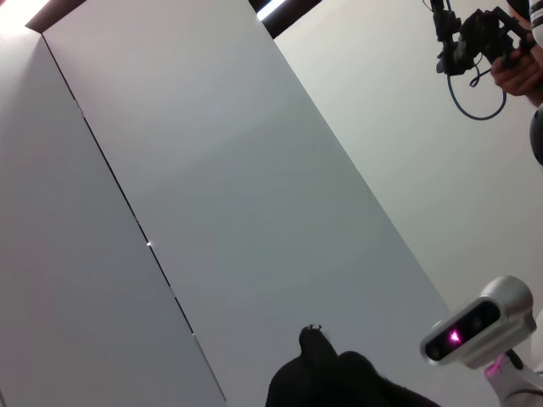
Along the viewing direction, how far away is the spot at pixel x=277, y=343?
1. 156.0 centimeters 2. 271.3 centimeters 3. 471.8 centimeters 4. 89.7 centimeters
4
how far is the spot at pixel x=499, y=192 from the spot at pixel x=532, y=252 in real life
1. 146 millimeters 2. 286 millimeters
2
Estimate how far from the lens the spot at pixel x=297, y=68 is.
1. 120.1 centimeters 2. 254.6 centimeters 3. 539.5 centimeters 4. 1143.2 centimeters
2
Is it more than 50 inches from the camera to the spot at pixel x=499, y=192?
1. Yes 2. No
1
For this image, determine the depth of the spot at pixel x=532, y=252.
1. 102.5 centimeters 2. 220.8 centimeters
2
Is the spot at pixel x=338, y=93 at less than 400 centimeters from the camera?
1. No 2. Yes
2
